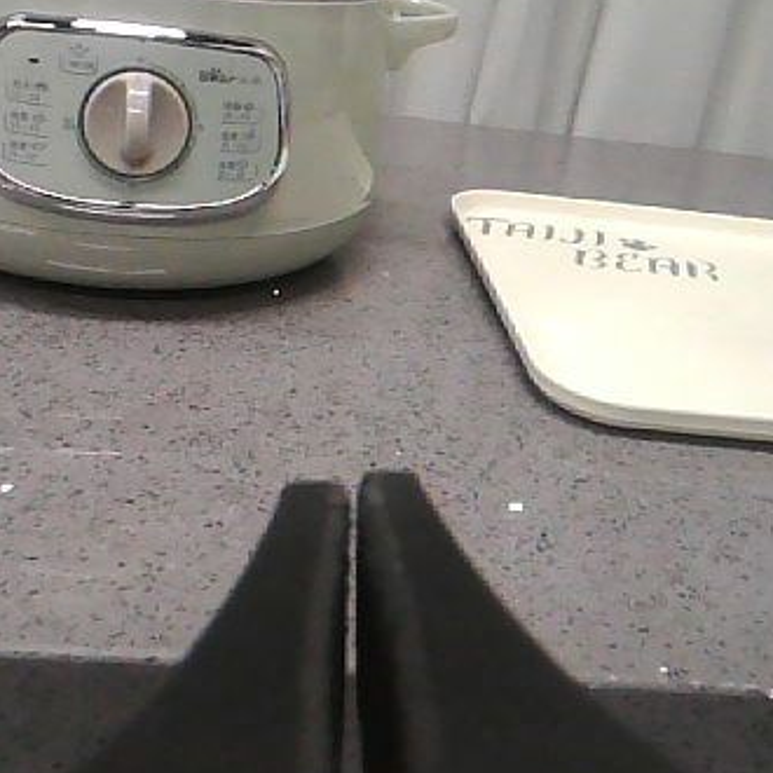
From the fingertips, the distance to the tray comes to 442 mm.
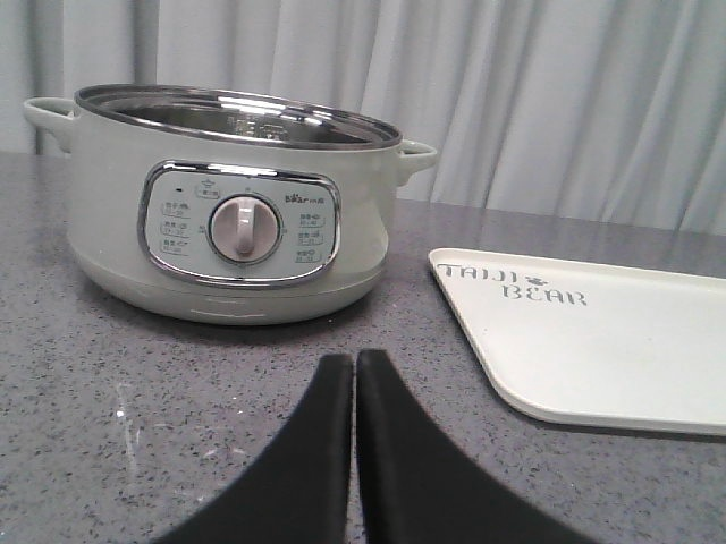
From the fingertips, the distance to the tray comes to 357 mm.
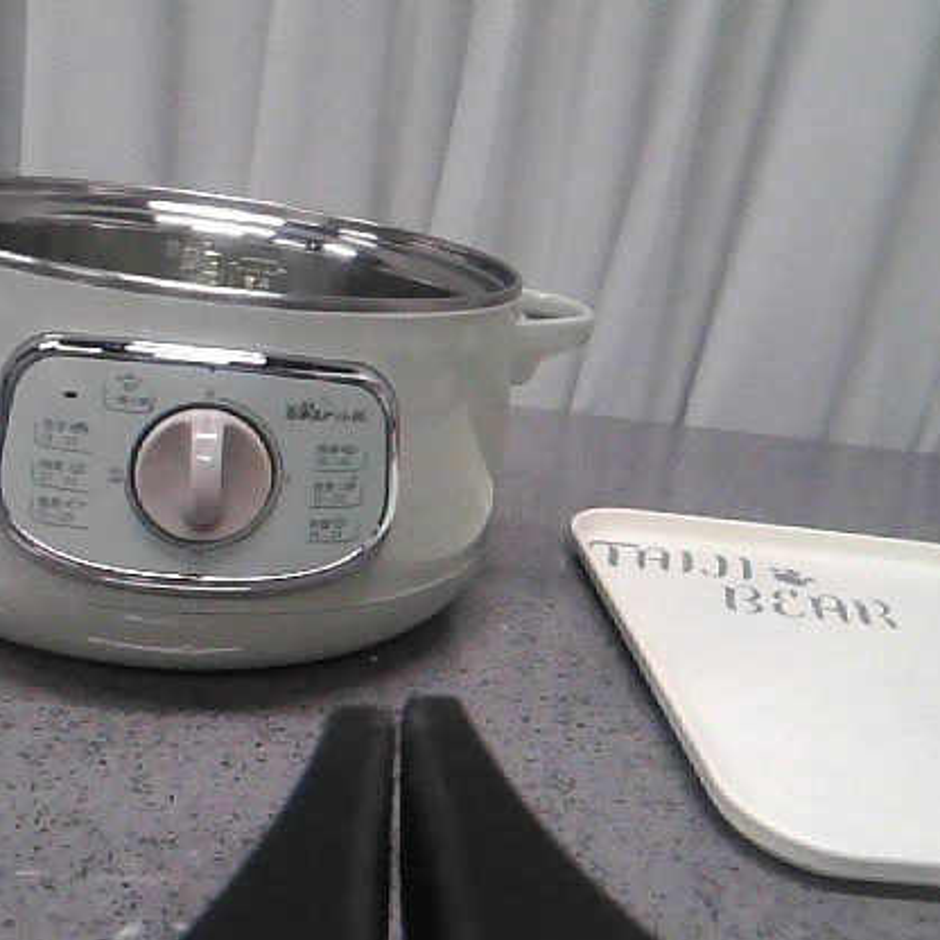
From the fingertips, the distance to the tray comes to 352 mm.
